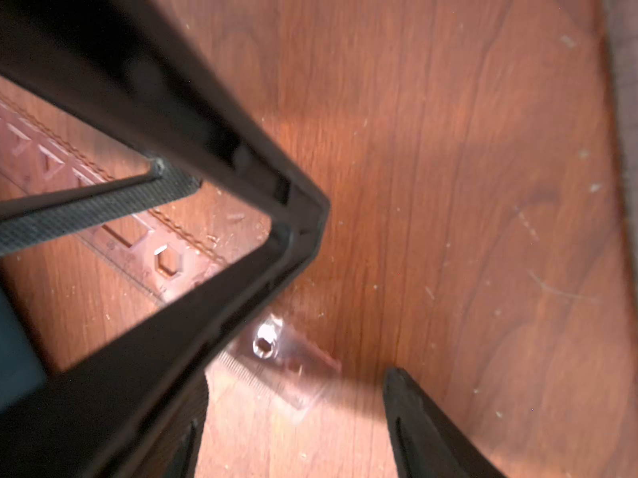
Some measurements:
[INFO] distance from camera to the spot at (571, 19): 7.3 centimeters
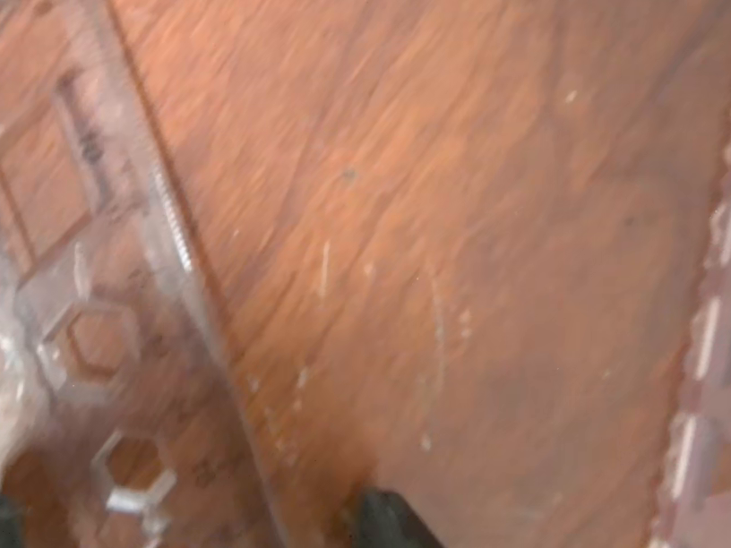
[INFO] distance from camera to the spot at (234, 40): 8.3 centimeters
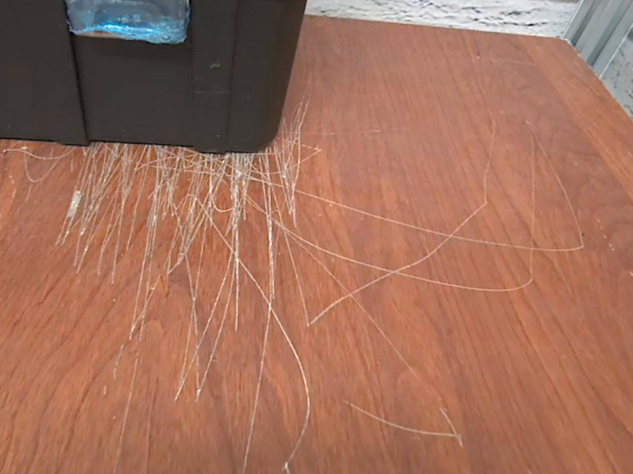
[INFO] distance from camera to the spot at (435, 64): 37.6 centimeters
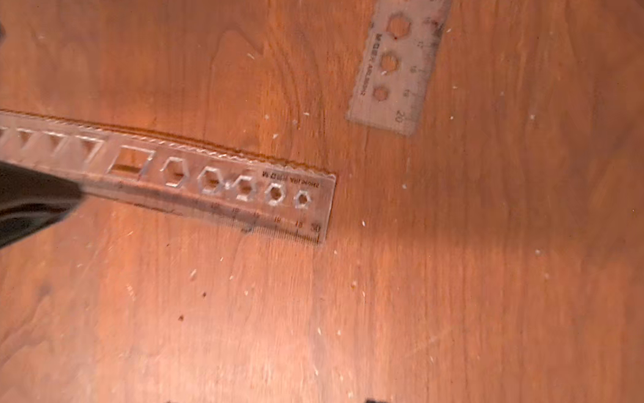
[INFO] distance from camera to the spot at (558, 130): 18.2 centimeters
